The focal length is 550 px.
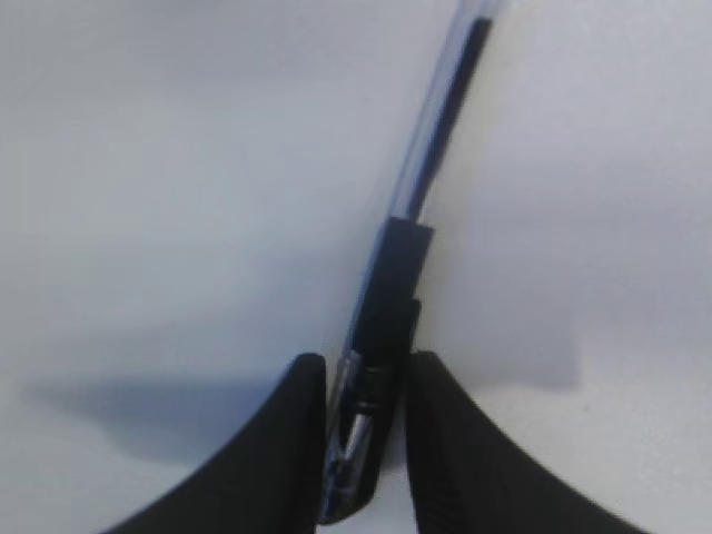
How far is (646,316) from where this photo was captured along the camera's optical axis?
0.382 ft

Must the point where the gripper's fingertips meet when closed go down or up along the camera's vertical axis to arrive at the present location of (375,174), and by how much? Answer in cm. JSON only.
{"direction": "up", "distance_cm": 4.8}

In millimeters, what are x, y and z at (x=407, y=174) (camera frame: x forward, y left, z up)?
(118, -11, 16)

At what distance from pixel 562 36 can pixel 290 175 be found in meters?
0.064

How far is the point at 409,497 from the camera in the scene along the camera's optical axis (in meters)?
0.123

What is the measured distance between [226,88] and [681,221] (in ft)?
0.330

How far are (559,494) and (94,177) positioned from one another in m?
0.111

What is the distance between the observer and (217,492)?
0.229ft

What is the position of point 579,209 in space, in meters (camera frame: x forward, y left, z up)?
(0.116, -0.047, 0.008)

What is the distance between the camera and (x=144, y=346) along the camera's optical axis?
0.126 m

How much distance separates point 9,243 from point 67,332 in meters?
0.024

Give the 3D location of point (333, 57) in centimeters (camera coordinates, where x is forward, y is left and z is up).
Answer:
(11.8, 0.5, 4.1)

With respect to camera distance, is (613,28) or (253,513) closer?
(253,513)

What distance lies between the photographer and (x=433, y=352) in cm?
11.9

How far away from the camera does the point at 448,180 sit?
0.386 ft

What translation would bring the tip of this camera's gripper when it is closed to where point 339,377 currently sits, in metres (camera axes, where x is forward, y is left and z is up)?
(0.001, 0.006, 0.003)

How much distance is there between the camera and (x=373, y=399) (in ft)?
0.359

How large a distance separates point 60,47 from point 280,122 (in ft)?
0.171

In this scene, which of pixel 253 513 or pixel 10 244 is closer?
pixel 253 513

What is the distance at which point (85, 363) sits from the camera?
0.419 feet

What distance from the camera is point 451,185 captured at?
4.63 inches

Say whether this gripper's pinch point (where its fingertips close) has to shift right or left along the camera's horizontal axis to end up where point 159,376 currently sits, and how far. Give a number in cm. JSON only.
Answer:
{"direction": "left", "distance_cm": 4.7}

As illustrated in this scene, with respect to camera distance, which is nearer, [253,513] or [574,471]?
[253,513]

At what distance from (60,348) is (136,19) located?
76 mm

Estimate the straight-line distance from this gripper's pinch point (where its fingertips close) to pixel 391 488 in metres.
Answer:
0.023
